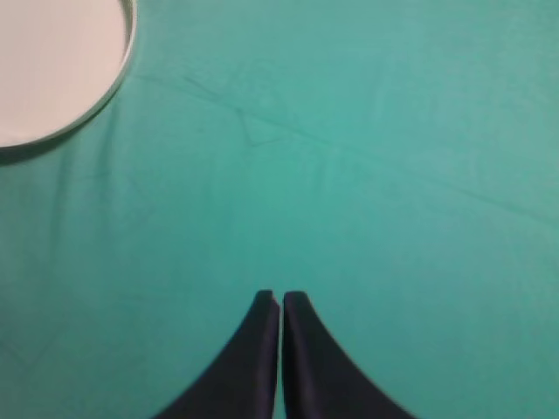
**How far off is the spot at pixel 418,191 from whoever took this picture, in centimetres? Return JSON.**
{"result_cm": 29.2}

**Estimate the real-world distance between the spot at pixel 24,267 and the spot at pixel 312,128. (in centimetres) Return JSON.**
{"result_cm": 21.9}

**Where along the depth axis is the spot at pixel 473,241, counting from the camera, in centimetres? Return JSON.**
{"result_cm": 28.2}

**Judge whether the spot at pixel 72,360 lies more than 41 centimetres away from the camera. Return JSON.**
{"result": false}

